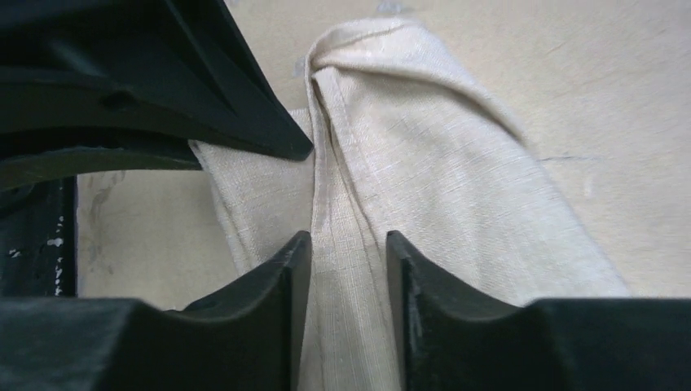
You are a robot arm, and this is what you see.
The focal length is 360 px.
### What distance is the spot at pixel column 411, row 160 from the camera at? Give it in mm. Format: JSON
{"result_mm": 169}

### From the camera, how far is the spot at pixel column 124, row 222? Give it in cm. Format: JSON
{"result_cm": 22.1}

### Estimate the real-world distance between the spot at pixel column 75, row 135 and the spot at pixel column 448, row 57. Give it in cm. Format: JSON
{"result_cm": 15.8}

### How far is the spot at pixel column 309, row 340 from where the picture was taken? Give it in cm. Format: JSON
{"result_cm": 16.4}

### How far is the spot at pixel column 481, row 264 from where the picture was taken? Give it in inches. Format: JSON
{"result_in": 5.8}

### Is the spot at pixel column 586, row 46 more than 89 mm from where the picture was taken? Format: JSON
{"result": true}

